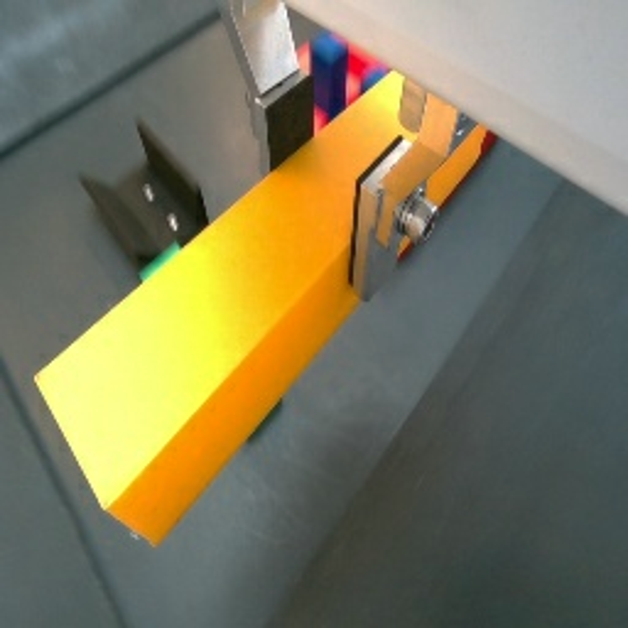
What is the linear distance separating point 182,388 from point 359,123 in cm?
11.4

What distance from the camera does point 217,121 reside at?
1.720 feet

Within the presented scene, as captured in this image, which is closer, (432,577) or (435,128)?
(435,128)

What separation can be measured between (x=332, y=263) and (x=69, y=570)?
29.4 cm

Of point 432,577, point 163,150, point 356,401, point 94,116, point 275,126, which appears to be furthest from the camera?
point 94,116

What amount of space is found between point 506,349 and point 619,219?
0.150m

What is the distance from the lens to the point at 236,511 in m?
0.321

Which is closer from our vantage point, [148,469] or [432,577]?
[148,469]

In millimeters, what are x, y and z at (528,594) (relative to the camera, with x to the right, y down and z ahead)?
(113, 108, 194)

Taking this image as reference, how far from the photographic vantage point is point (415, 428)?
327 millimetres

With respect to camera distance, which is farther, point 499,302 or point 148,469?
point 499,302

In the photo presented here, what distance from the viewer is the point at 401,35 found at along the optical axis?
68 mm

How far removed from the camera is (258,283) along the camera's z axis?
124 mm

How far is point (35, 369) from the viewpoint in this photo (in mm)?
375

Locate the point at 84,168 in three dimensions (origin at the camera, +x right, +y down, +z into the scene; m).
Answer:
(-0.287, -0.141, 0.489)

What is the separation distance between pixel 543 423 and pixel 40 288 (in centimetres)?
48.3

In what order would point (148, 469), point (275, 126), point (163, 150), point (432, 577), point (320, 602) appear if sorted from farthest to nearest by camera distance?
point (163, 150) > point (320, 602) > point (432, 577) > point (275, 126) > point (148, 469)

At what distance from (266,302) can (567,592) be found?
0.185 metres

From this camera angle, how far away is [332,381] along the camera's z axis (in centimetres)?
36.9

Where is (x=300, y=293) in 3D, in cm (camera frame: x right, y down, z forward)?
(-0.2, -0.5, 12.4)

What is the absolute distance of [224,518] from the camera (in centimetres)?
31.9

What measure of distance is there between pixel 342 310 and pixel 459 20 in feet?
0.331

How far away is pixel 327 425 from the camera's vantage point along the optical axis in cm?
35.1
